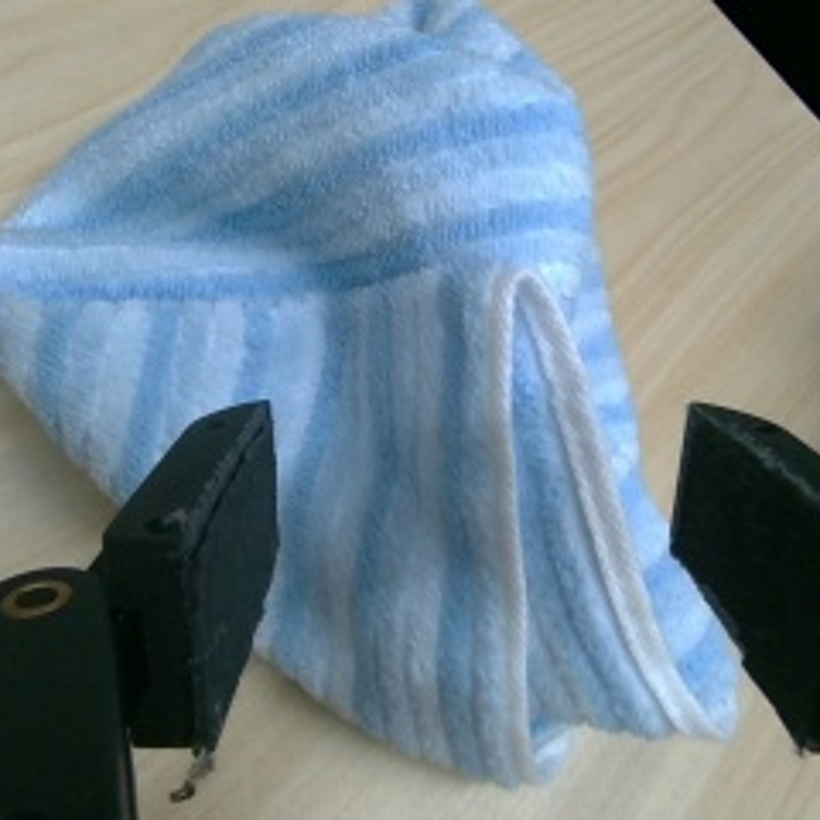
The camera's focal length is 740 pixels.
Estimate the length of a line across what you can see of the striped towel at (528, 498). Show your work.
Physical size ≈ 19.0 cm
Opposite edges: (151, 92), (735, 720)
Size in the image = sqrt((735 - 151)^2 + (720 - 92)^2) = 858 px
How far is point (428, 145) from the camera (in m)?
0.141
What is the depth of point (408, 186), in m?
0.142
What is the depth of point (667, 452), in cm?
23.9
